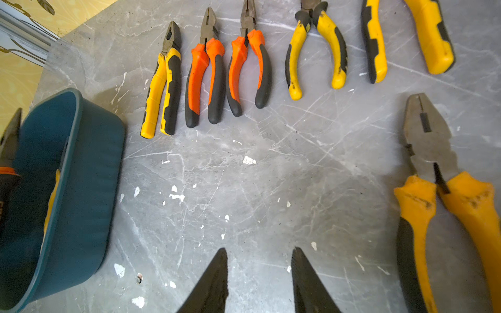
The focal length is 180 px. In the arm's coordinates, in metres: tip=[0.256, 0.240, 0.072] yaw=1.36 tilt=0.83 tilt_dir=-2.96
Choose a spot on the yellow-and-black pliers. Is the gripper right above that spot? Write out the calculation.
Yellow-and-black pliers: at (167, 72)
Going straight down, the gripper lands at: (286, 240)
Error right in the picture ≈ -0.155 m
Error up in the picture ≈ 0.199 m
Picture right, in the arm's axes = (cos(yaw), sin(yaw)) = (cos(1.36), sin(1.36)) = (0.209, 0.978)
Picture up, in the arm's axes = (-sin(yaw), cos(yaw)) = (-0.978, 0.209)
Move = error right · picture right + error up · picture up = -0.155 · (0.209, 0.978) + 0.199 · (-0.978, 0.209) = (-0.227, -0.110) m
Goal = tip + move = (0.256, 0.240) + (-0.227, -0.110) = (0.029, 0.130) m
Length of the move = √((-0.227)² + (-0.110)²) = 0.252 m
Lined up (within 0.02 m)? 0.252 ≥ 0.02, so no
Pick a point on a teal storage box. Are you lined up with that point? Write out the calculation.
Teal storage box: at (68, 237)
Going straight down, the gripper lands at: (286, 240)
Error right in the picture ≈ -0.223 m
Error up in the picture ≈ -0.003 m
Picture right, in the arm's axes = (cos(yaw), sin(yaw)) = (cos(1.36), sin(1.36)) = (0.209, 0.978)
Picture up, in the arm's axes = (-sin(yaw), cos(yaw)) = (-0.978, 0.209)
Move = error right · picture right + error up · picture up = -0.223 · (0.209, 0.978) + (-0.003) · (-0.978, 0.209) = (-0.044, -0.219) m
Goal = tip + move = (0.256, 0.240) + (-0.044, -0.219) = (0.212, 0.021) m
Length of the move = √((-0.044)² + (-0.219)²) = 0.223 m
Lined up (within 0.02 m)? 0.223 ≥ 0.02, so no
